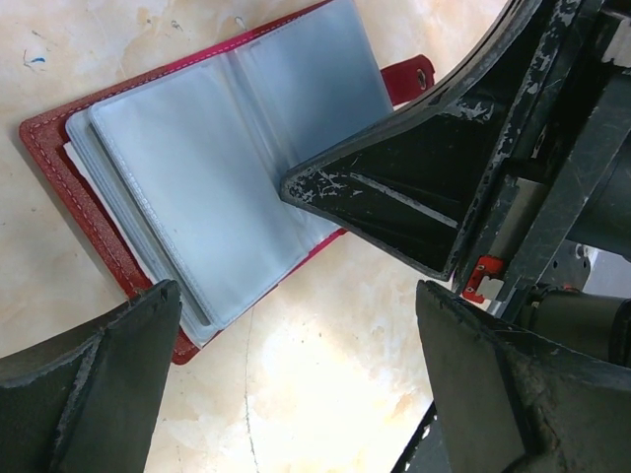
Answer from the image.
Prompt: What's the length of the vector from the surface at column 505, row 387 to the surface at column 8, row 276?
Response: Somewhere around 14.9 cm.

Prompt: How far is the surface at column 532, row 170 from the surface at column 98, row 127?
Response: approx 13.9 cm

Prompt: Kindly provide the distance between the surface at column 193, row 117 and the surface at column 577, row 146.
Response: Approximately 12.8 cm.

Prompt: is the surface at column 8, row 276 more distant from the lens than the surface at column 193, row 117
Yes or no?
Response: no

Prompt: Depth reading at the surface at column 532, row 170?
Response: Close to 13.0 cm.

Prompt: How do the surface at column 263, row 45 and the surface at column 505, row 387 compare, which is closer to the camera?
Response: Closer: the surface at column 505, row 387

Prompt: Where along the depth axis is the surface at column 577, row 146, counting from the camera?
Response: 11.6 cm or so.

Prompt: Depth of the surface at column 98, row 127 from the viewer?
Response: I'd estimate 13.8 cm.

